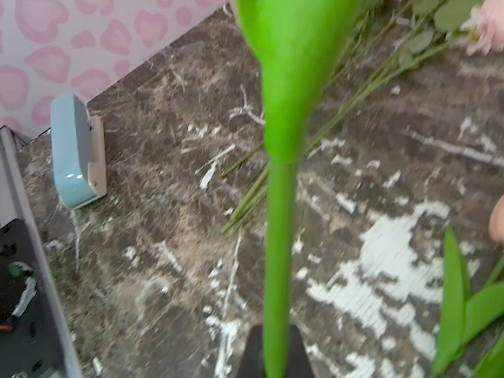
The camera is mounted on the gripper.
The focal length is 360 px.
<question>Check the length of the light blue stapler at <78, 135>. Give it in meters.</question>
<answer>I'd say 0.145 m.</answer>
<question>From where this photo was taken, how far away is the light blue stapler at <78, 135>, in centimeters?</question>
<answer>Approximately 44.7 cm.</answer>
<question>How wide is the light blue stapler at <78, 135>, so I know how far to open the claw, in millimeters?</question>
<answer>About 63 mm, judging by the image.</answer>
